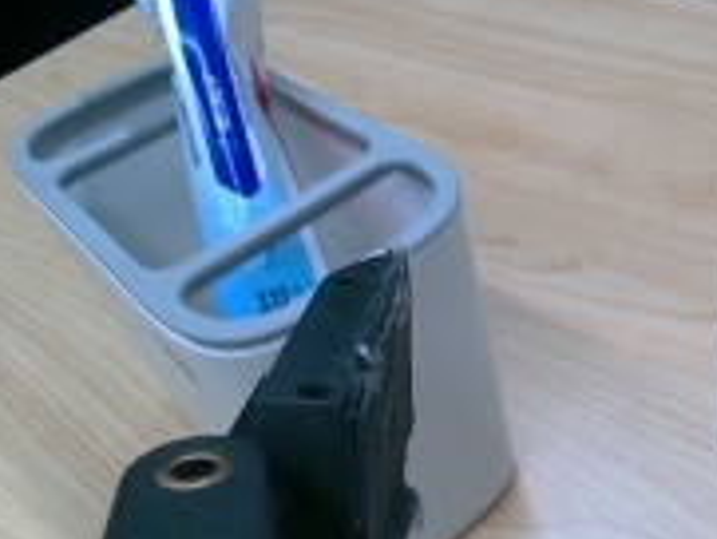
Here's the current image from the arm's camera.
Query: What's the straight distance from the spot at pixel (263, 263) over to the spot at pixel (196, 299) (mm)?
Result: Roughly 21 millimetres.
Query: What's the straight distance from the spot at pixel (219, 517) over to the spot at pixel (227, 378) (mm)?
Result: Roughly 128 millimetres.
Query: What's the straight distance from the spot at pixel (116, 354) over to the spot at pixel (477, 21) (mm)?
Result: Roughly 287 millimetres.
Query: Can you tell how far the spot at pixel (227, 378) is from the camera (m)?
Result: Looks like 0.19 metres.
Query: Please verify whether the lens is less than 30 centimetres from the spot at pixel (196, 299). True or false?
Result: true
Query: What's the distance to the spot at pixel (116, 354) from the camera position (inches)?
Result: Looks like 15 inches.
